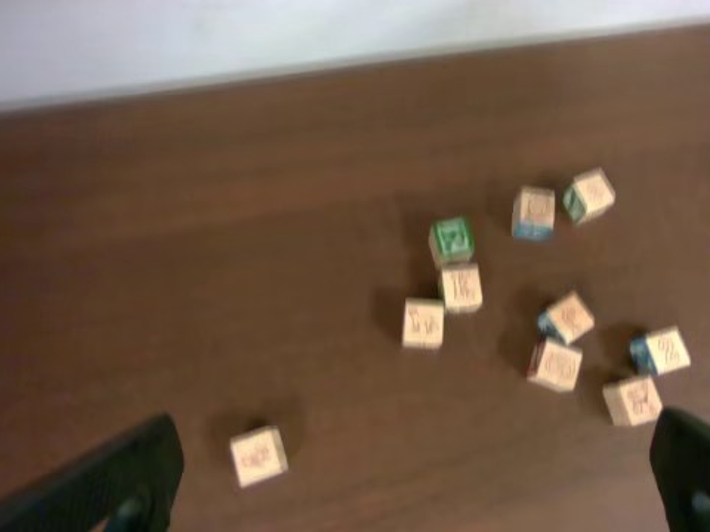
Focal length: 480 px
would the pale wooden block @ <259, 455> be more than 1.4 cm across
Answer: yes
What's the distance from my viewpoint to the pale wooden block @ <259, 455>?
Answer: I'd say 33.5 cm.
